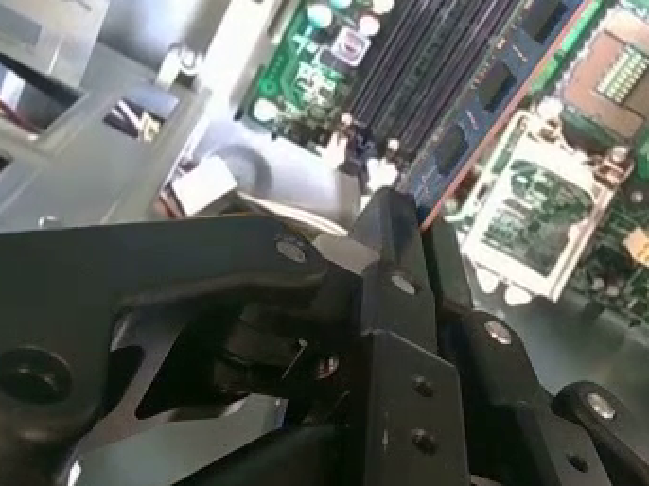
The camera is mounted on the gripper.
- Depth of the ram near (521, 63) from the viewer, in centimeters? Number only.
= 14.3
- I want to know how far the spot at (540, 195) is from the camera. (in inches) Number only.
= 11.8
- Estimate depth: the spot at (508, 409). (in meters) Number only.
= 0.097
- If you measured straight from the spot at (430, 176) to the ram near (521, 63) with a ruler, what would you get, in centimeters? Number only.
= 2.9
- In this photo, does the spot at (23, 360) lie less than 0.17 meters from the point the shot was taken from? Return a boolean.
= True
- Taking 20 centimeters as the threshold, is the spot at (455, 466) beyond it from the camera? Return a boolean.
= False
